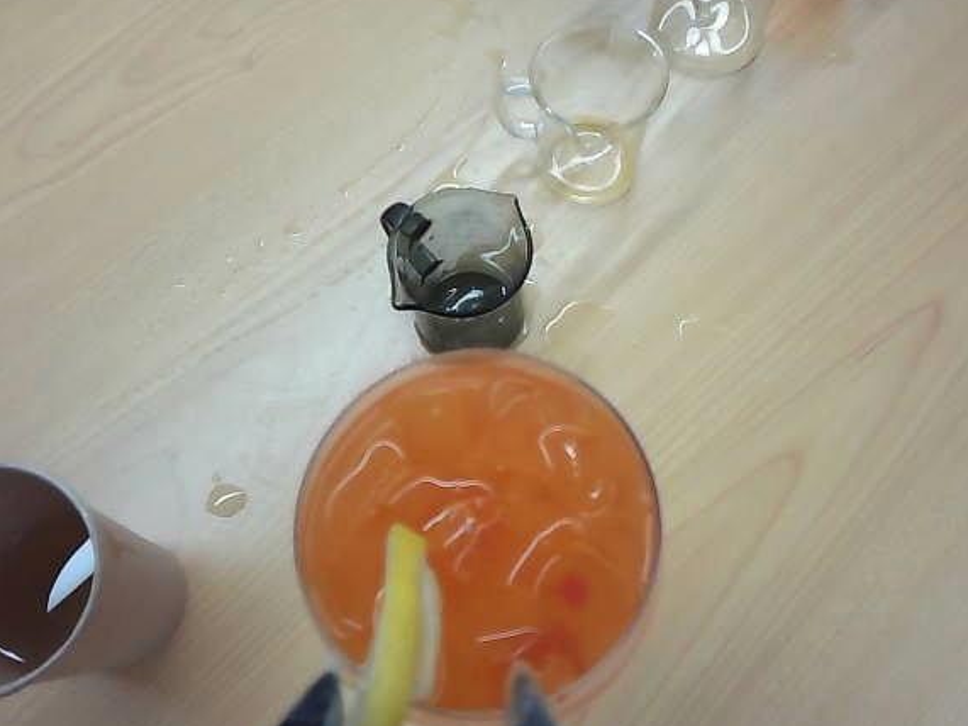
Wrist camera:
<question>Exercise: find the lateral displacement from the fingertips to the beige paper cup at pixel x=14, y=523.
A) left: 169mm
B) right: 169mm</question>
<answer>A</answer>
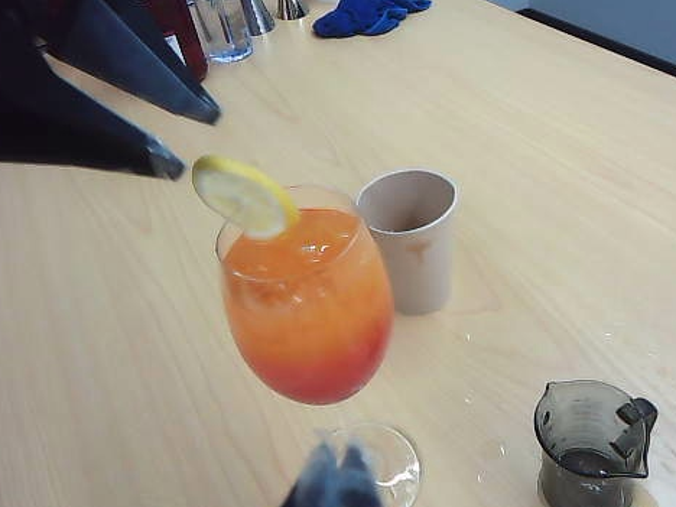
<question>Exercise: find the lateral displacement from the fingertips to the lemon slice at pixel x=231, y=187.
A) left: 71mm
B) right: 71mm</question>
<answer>A</answer>
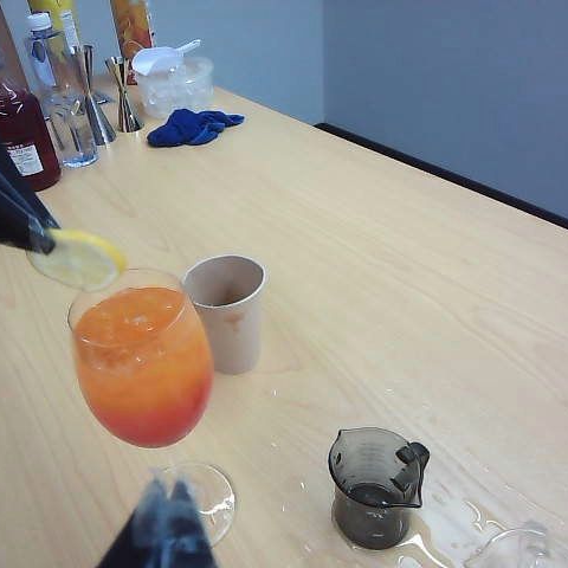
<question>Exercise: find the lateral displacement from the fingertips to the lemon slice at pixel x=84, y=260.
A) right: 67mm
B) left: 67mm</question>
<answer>B</answer>
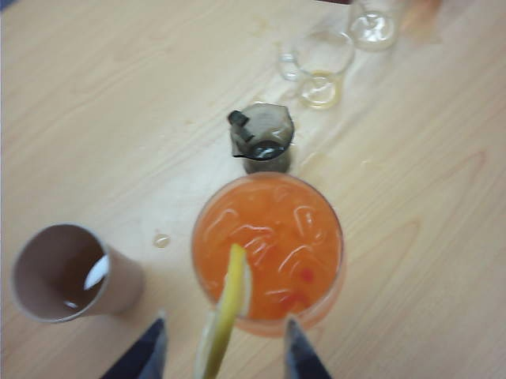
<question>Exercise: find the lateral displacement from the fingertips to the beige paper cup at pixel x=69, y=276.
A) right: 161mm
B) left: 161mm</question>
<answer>B</answer>
